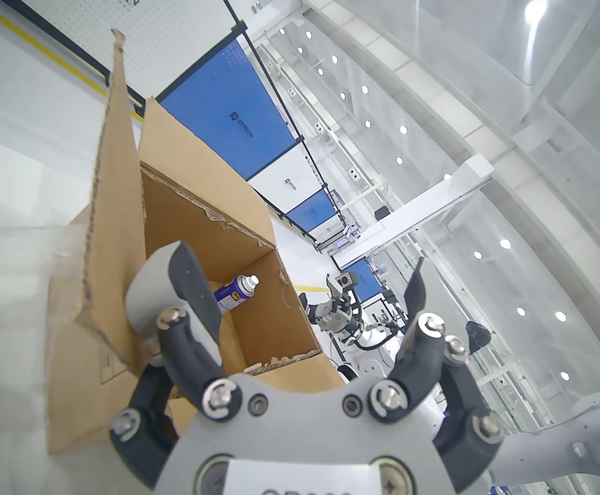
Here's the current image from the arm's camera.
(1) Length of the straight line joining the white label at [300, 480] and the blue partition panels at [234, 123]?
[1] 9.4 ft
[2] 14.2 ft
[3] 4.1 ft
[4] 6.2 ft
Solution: [1]
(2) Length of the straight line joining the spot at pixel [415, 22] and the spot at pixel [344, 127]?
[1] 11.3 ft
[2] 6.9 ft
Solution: [1]
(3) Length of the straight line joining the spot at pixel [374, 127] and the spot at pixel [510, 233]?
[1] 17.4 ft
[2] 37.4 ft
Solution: [1]
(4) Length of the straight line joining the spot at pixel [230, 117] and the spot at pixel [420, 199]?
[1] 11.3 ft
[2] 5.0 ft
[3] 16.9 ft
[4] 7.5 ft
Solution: [3]
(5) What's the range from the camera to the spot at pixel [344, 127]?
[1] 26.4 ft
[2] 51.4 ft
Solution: [1]
